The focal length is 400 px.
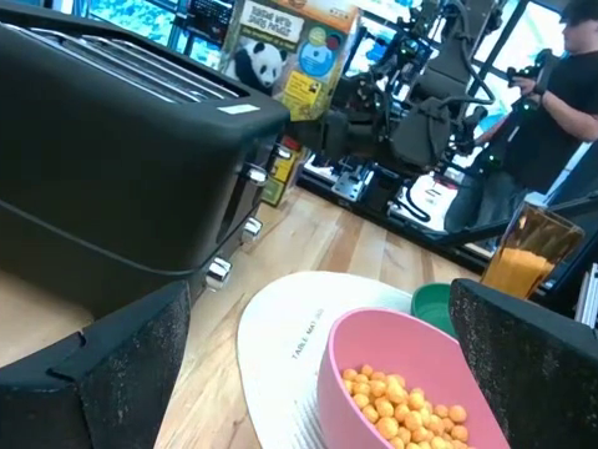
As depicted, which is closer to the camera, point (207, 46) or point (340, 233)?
point (340, 233)

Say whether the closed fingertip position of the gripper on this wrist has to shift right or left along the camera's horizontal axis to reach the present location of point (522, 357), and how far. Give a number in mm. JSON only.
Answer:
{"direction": "right", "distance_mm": 38}

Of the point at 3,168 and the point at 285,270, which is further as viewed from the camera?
the point at 285,270

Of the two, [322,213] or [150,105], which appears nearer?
[150,105]

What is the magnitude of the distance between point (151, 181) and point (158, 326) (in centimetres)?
17.1

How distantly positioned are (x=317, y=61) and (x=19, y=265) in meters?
0.38

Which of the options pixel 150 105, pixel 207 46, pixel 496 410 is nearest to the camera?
pixel 496 410

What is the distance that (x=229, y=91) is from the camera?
0.41 m

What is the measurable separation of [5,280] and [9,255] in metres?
0.03

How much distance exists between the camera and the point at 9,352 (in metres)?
0.24

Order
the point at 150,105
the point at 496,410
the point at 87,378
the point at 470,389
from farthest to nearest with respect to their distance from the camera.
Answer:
the point at 470,389, the point at 150,105, the point at 496,410, the point at 87,378

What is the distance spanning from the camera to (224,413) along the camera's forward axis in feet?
0.89

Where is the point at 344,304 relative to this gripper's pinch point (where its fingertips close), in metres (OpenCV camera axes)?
(0.045, 0.070, 0.346)

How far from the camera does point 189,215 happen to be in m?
0.25

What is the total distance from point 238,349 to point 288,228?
0.873 feet

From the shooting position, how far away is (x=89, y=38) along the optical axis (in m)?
0.36

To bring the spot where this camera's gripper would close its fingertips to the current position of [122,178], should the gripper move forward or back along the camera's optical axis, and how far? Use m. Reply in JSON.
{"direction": "forward", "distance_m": 0.130}

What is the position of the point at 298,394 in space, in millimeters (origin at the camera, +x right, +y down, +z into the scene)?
(-1, 132, 311)

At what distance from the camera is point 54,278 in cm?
27.3

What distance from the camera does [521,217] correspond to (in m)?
0.58

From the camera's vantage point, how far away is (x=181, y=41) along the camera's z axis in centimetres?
336.5

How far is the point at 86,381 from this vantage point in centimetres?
5.9

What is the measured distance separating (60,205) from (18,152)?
4.0 centimetres

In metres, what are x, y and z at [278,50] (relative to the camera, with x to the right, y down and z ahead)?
(-0.026, -0.216, 0.501)

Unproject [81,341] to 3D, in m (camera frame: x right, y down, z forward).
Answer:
(-0.038, 0.020, 0.069)

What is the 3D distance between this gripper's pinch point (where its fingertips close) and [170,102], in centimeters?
17.0
